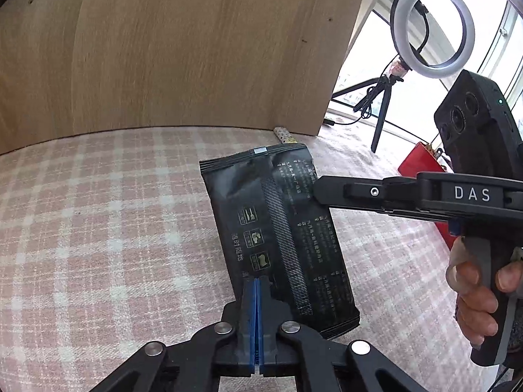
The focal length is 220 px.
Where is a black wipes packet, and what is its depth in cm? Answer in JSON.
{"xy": [276, 232], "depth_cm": 13.8}
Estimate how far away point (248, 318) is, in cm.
8.6
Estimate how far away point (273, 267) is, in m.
0.14
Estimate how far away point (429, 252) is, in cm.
28.1
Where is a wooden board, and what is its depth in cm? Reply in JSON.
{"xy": [114, 78], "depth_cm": 17.4}
